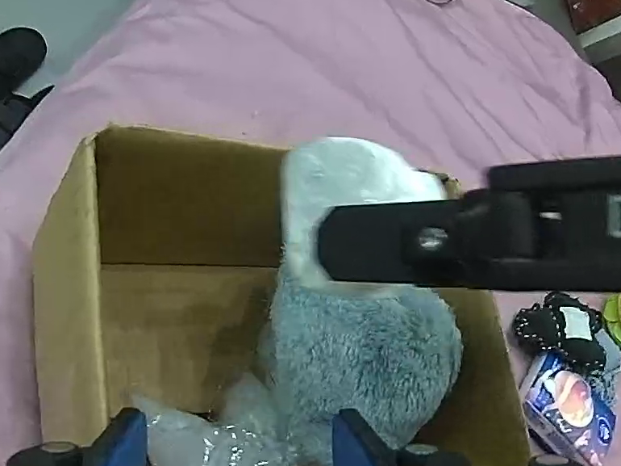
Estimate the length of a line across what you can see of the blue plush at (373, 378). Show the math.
Physical size ≈ 7.2 cm
Edges: (262, 361), (448, 390)
Size in pixels = sqrt((448 - 262)^2 + (390 - 361)^2) = 188 px
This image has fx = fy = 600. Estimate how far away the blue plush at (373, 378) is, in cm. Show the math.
Depth = focal length * physical size / size in pixels = 600 * 7.2 / 188 = 23.0 cm
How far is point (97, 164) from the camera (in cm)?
19.8
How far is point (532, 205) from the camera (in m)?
0.078
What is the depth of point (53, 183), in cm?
27.4
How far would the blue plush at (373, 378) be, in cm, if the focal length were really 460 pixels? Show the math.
Depth = focal length * physical size / size in pixels = 460 * 7.2 / 188 = 17.6 cm
